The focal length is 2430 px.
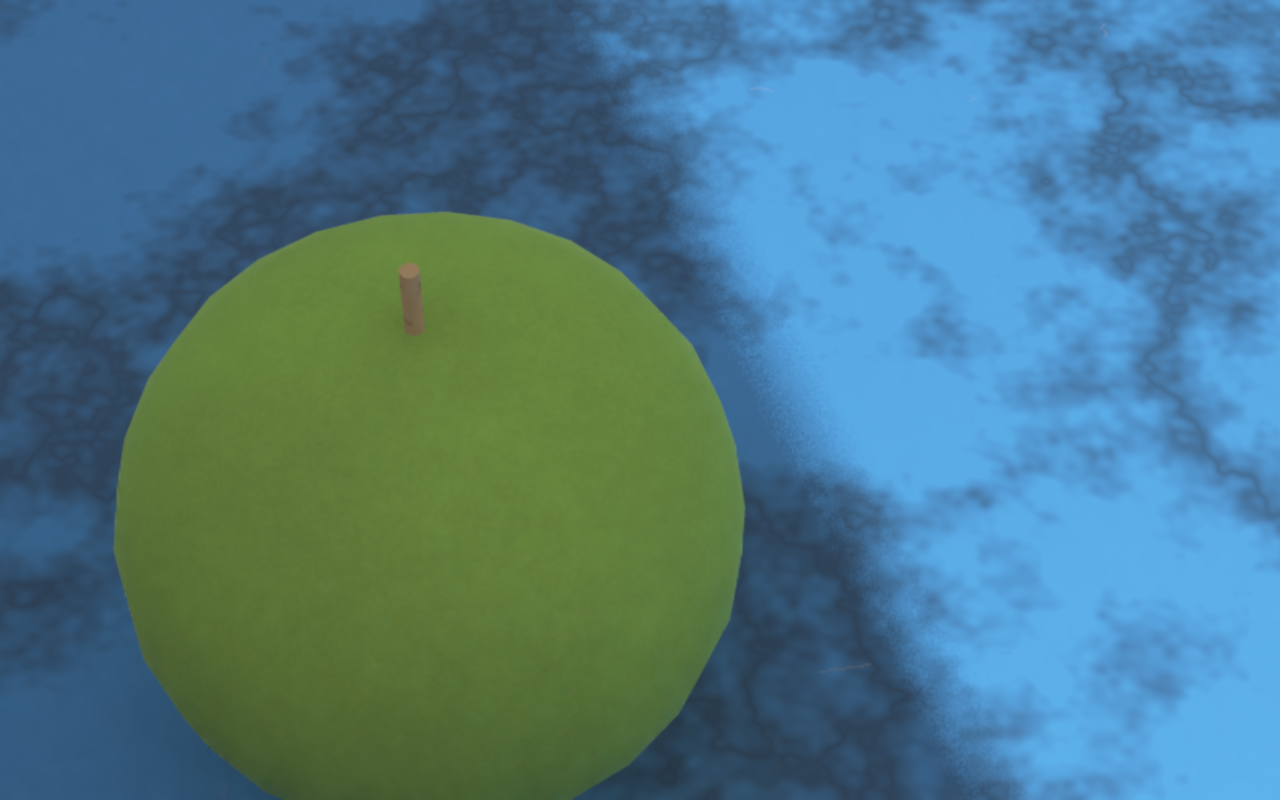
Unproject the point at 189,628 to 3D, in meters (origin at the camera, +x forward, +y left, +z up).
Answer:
(0.295, 0.055, -0.028)

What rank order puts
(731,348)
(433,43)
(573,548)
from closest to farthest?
1. (573,548)
2. (731,348)
3. (433,43)

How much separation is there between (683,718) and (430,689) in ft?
0.231

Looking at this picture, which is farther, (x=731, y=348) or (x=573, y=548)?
(x=731, y=348)

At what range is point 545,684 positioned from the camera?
0.291 metres

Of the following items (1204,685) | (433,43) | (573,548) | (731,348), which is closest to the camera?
(573,548)

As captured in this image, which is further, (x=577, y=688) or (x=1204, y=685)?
(x=1204, y=685)

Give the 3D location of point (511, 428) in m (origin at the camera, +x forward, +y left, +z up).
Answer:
(0.289, 0.015, -0.003)

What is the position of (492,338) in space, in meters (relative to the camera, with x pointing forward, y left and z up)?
(0.295, 0.018, 0.007)

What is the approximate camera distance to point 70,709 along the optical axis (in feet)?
1.149

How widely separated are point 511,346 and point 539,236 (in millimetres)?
25

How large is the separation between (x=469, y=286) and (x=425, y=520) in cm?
3.3

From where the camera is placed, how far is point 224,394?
296mm

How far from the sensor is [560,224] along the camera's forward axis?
41.4cm

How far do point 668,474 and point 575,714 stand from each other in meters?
0.031

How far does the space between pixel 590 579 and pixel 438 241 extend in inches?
1.94

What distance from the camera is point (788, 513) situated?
374 millimetres

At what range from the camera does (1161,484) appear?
1.241 feet

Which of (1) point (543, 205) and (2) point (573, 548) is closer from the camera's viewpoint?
(2) point (573, 548)

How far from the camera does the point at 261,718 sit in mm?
296

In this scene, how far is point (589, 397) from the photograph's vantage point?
29.5 centimetres

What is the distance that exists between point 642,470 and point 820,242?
125 mm

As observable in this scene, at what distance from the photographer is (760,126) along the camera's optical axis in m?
0.430
